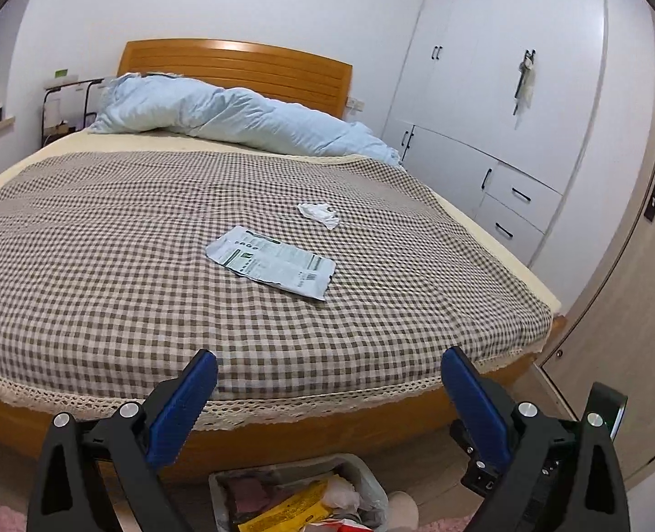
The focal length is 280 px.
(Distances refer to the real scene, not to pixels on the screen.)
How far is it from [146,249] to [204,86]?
1.090 meters

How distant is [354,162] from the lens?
0.998 metres

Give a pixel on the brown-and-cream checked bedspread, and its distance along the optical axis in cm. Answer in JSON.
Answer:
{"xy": [104, 249], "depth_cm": 29.1}

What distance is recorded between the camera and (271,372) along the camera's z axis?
24.4cm

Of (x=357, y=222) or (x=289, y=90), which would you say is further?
(x=289, y=90)

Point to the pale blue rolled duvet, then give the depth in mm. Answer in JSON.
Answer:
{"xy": [241, 117], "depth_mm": 907}

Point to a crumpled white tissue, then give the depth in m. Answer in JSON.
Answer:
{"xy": [318, 213], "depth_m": 0.560}

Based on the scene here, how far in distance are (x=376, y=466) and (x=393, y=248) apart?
0.537 metres

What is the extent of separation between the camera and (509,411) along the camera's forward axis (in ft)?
0.214

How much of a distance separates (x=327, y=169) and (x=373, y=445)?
0.848 meters

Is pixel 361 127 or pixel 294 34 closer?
pixel 361 127

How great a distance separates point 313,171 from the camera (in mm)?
866

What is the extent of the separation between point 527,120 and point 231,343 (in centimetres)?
152.8

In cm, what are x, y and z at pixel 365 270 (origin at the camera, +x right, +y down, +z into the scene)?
(5.9, 0.7, 43.9)

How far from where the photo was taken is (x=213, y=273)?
32.3 cm

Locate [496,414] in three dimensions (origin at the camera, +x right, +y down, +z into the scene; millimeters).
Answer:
(51, 45, 65)

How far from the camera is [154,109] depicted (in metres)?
0.897

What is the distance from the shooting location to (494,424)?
0.063 m

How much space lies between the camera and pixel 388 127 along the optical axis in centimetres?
217.0

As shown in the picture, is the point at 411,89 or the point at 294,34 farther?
the point at 411,89

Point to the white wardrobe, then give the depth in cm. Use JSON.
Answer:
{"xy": [490, 104], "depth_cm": 118.4}
